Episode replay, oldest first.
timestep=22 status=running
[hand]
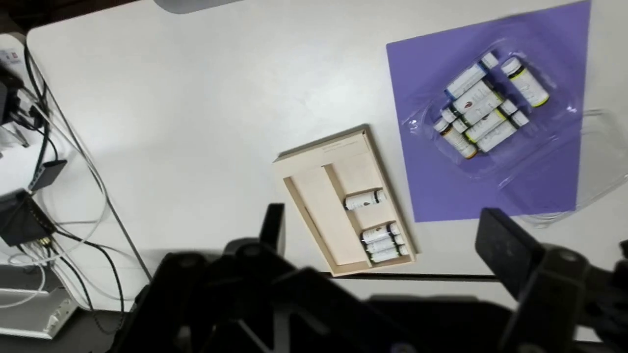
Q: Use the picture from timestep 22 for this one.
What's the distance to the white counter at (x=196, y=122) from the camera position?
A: 697 mm
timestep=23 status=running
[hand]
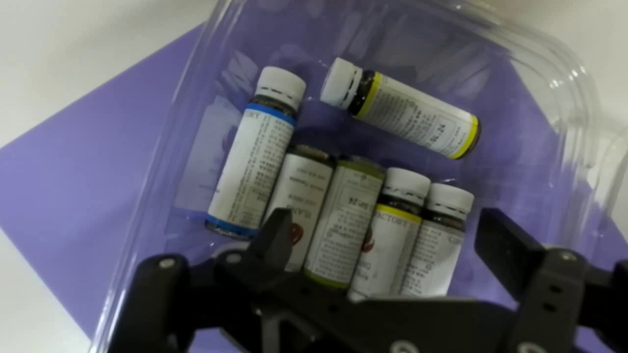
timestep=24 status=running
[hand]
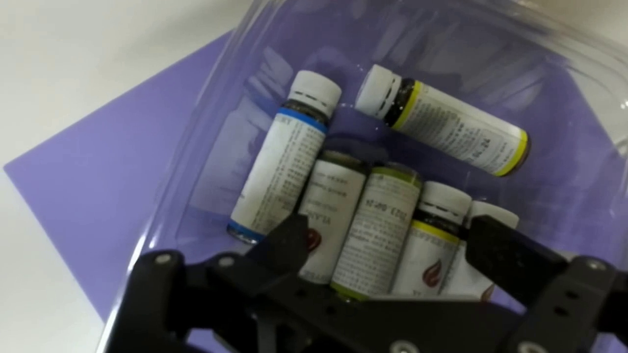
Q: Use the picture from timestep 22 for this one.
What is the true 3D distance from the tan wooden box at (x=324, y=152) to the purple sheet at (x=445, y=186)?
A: 220 mm
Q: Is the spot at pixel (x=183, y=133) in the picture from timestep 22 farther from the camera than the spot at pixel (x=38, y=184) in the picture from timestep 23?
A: yes
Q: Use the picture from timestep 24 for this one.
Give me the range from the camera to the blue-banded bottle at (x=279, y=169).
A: 151 mm
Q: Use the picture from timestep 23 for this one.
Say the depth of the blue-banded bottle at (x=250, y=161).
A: 156 mm
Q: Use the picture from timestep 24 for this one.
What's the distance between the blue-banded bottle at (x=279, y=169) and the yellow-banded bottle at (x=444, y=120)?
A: 75 mm
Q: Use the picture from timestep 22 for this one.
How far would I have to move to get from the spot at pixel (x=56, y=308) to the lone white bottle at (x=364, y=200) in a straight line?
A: 1019 mm
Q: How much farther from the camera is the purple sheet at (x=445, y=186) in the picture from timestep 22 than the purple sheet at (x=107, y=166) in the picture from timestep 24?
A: 460 mm
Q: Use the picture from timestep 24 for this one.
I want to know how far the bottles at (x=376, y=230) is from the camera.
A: 150 mm
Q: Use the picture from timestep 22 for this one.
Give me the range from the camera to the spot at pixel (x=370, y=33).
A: 539 mm
